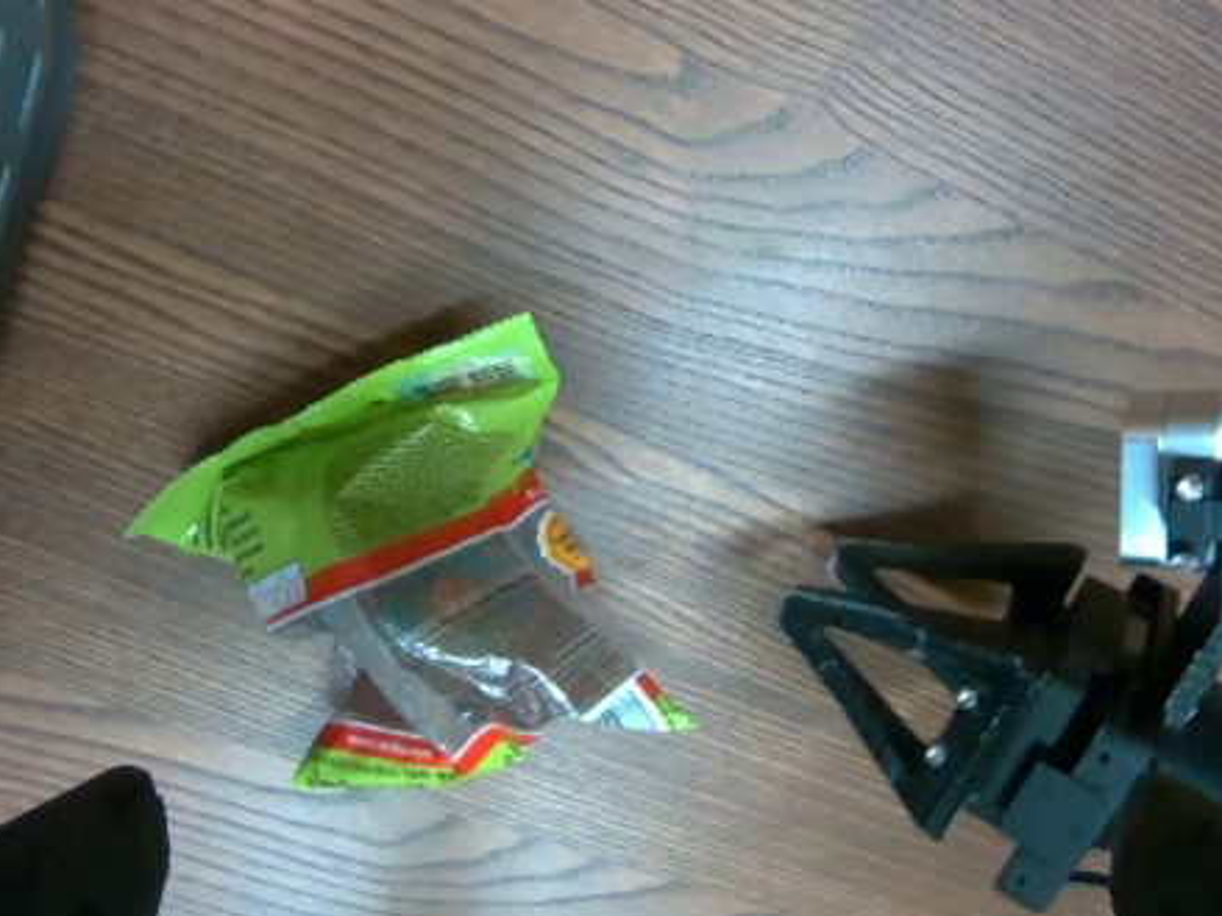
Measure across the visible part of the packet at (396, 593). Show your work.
Physical size ≈ 12.2 cm
Edges: (323, 403), (467, 774)
Apparent size = √((467 − 323)² + (774 − 403)²) = 398 px
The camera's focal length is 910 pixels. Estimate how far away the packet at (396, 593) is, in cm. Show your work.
Distance = focal length × physical size ÷ apparent size = 910 × 12.2 ÷ 398 = 27.9 cm
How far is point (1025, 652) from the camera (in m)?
0.24
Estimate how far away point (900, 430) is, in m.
0.33
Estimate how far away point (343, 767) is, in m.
0.31
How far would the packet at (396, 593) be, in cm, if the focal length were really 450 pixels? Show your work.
Distance = focal length × physical size ÷ apparent size = 450 × 12.2 ÷ 398 = 13.8 cm
